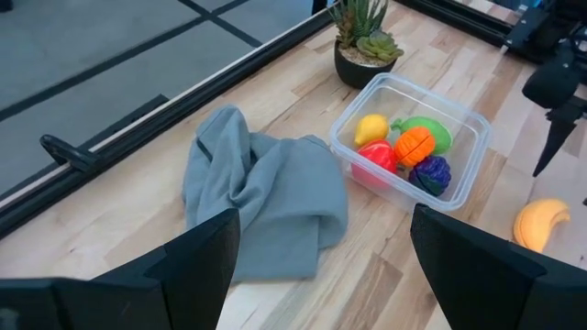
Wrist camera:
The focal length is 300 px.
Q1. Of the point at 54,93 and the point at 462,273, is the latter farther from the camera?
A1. no

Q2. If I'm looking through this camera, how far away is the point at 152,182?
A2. 0.37m

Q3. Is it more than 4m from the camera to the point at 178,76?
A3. no

